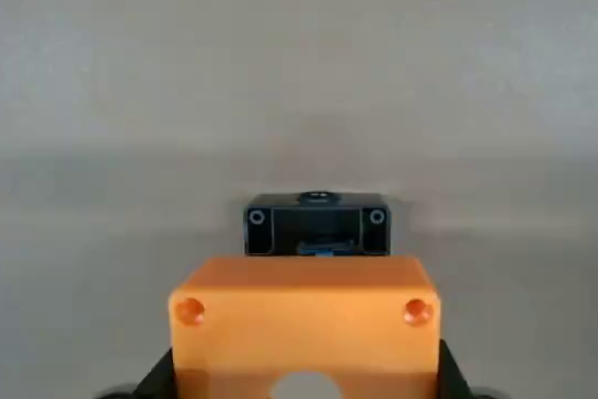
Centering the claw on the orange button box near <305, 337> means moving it 0.0 centimeters left and 2.0 centimeters up.
